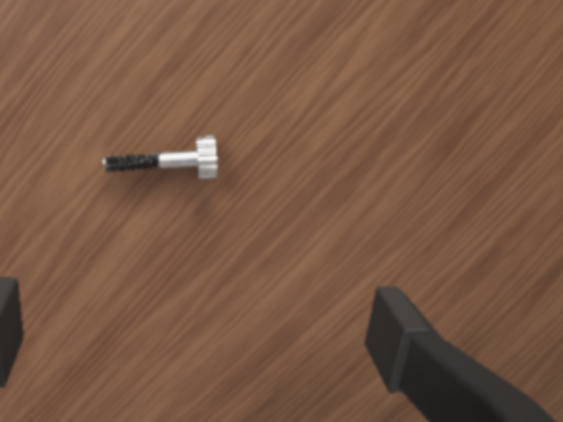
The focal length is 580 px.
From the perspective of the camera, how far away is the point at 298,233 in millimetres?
286

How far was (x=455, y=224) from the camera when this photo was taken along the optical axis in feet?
0.99

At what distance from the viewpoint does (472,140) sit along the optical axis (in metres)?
0.29

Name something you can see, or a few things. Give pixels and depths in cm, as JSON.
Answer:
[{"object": "bolt", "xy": [170, 159], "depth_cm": 24.8}]

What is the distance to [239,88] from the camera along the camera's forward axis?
0.841 ft

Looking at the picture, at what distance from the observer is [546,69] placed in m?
0.28

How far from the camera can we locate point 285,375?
315 millimetres

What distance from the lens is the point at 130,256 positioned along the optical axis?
275 mm
